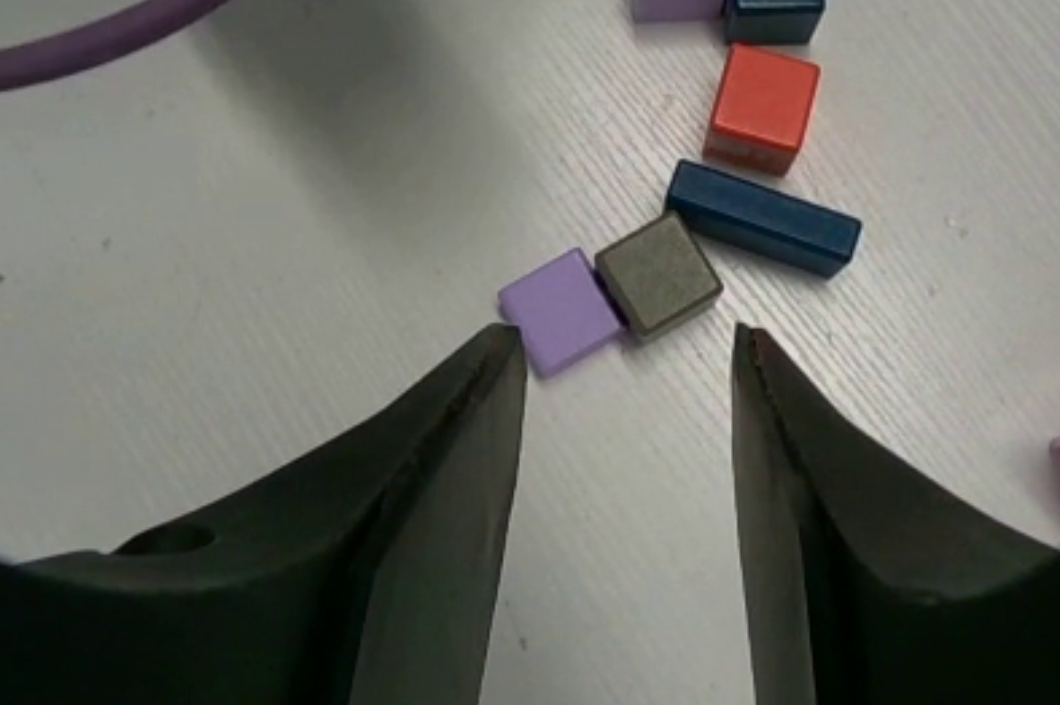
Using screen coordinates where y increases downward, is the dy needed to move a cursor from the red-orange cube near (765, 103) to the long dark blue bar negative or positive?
positive
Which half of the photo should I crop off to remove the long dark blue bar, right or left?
right
